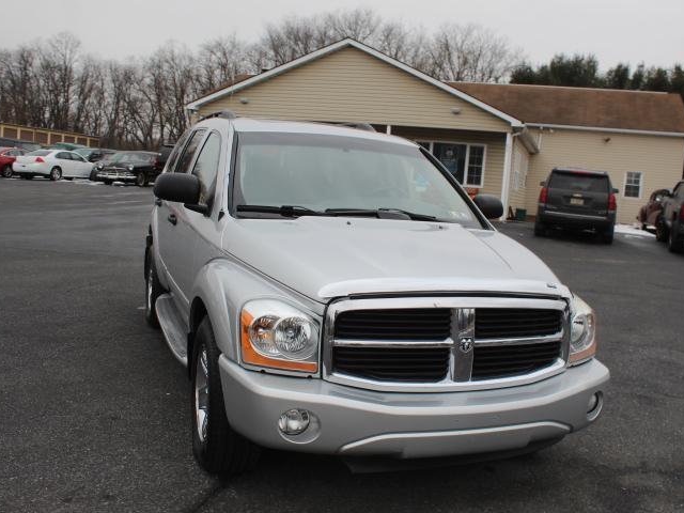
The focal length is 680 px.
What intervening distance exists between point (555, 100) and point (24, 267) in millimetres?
29212

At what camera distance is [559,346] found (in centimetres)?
316

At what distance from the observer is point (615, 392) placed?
4952 mm

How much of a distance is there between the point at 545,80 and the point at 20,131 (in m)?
47.8

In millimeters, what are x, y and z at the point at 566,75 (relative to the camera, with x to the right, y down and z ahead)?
(16823, -13546, 50729)

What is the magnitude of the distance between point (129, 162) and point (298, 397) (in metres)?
30.7

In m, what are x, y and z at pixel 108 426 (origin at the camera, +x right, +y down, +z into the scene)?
(-1.30, 0.95, 3.83)

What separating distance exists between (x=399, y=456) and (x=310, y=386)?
1.46ft

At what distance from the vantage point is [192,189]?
3.98 m

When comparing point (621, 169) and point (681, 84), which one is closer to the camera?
point (621, 169)

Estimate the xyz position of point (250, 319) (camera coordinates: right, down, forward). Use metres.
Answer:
(-0.38, 0.26, 2.84)

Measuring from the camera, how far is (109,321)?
6248 mm

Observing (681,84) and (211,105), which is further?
(681,84)

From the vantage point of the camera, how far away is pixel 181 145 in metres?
5.86

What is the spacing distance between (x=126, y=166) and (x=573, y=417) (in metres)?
30.5

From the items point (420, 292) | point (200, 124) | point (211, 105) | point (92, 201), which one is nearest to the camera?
point (420, 292)

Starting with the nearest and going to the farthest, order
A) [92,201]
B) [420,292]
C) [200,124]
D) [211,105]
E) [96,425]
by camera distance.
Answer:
[420,292] → [96,425] → [200,124] → [92,201] → [211,105]

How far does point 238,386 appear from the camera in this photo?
2796 mm

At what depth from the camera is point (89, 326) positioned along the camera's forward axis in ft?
19.7

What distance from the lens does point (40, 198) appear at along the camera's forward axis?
20.6 m

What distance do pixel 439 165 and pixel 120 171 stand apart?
28.5 m

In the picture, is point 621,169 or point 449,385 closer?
point 449,385

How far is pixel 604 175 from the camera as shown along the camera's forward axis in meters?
17.0
